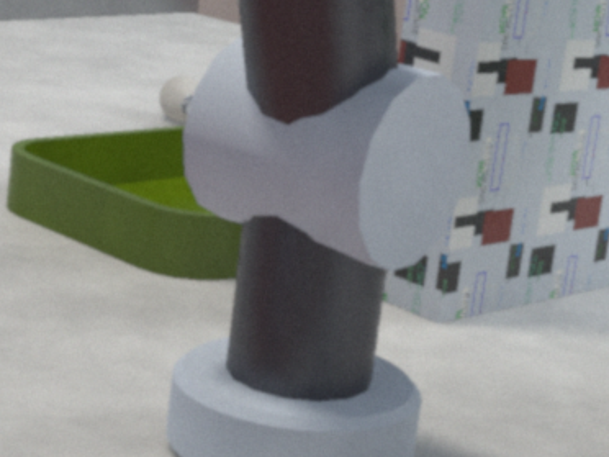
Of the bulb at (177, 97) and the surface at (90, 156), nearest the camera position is the surface at (90, 156).
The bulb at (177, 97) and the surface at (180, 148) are seven inches apart.
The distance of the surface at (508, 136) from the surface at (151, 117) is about twenty inches.
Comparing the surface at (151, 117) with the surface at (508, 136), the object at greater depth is the surface at (151, 117).
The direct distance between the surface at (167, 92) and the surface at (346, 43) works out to twenty-eight inches.
